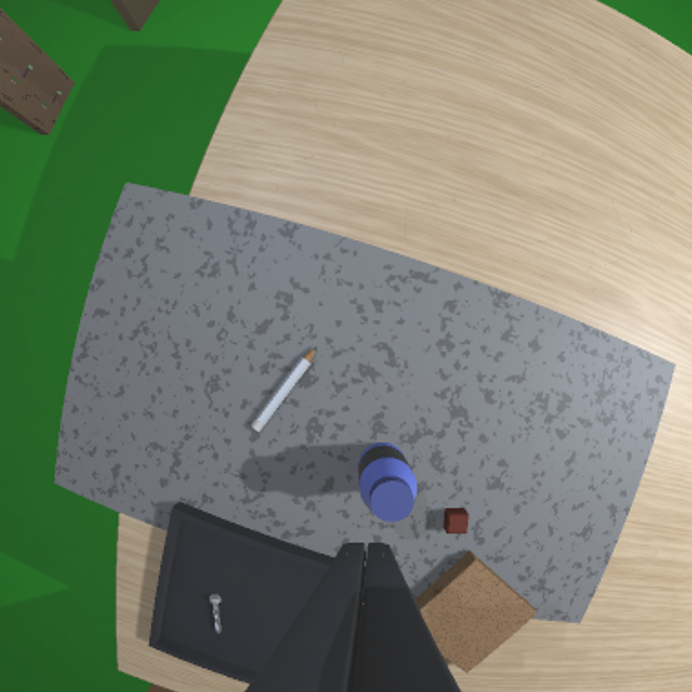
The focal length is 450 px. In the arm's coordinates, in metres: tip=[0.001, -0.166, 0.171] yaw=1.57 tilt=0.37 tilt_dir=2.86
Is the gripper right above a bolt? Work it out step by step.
Bolt: pixel (215, 610)
Spot straight below the gripper: (356, 418)
Error right in the picture ≈ -0.147 m
Error up in the picture ≈ -0.189 m
Picture right, in the arm's axes = (cos(yaw), sin(yaw)) = (cos(1.57), sin(1.57)) = (0.001, 1.000)
Picture up, in the arm's axes = (-sin(yaw), cos(yaw)) = (-1.000, 0.001)
Move = error right × picture right + error up × picture up = -0.147 × (0.001, 1.000) + (-0.189) × (-1.000, 0.001) = (0.189, -0.147) m
New position = tip + move = (0.001, -0.166) + (0.189, -0.147) = (0.190, -0.313) m
Distance to move = √(0.189² + (-0.147)²) = 0.239 m
Lined up (within 0.02 m)? 0.239 ≥ 0.02, so no
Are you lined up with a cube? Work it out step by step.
Cube: pixel (456, 521)
Spot straight below the gripper: (356, 418)
Error right in the picture ≈ 0.087 m
Error up in the picture ≈ -0.093 m
Picture right, in the arm's axes = (cos(yaw), sin(yaw)) = (cos(1.57), sin(1.57)) = (0.001, 1.000)
Picture up, in the arm's axes = (-sin(yaw), cos(yaw)) = (-1.000, 0.001)
Move = error right × picture right + error up × picture up = 0.087 × (0.001, 1.000) + (-0.093) × (-1.000, 0.001) = (0.093, 0.087) m
New position = tip + move = (0.001, -0.166) + (0.093, 0.087) = (0.094, -0.079) m
Distance to move = √(0.093² + 0.087²) = 0.127 m
Lined up (within 0.02 m)? 0.127 ≥ 0.02, so no
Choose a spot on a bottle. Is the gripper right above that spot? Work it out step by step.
Bottle: pixel (386, 481)
Spot straight below the gripper: (356, 418)
Error right in the picture ≈ 0.019 m
Error up in the picture ≈ -0.028 m
Picture right, in the arm's axes = (cos(yaw), sin(yaw)) = (cos(1.57), sin(1.57)) = (0.001, 1.000)
Picture up, in the arm's axes = (-sin(yaw), cos(yaw)) = (-1.000, 0.001)
Move = error right × picture right + error up × picture up = 0.019 × (0.001, 1.000) + (-0.028) × (-1.000, 0.001) = (0.028, 0.019) m
New position = tip + move = (0.001, -0.166) + (0.028, 0.019) = (0.029, -0.147) m
Distance to move = √(0.028² + 0.019²) = 0.034 m
Lined up (within 0.02 m)? 0.034 ≥ 0.02, so no
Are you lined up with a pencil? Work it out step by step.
Pencil: pixel (283, 390)
Spot straight below the gripper: (356, 418)
Error right in the picture ≈ -0.062 m
Error up in the picture ≈ 0.027 m
Picture right, in the arm's axes = (cos(yaw), sin(yaw)) = (cos(1.57), sin(1.57)) = (0.001, 1.000)
Picture up, in the arm's axes = (-sin(yaw), cos(yaw)) = (-1.000, 0.001)
Move = error right × picture right + error up × picture up = -0.062 × (0.001, 1.000) + 0.027 × (-1.000, 0.001) = (-0.027, -0.062) m
New position = tip + move = (0.001, -0.166) + (-0.027, -0.062) = (-0.026, -0.228) m
Distance to move = √((-0.027)² + (-0.062)²) = 0.068 m
Lined up (within 0.02 m)? 0.068 ≥ 0.02, so no
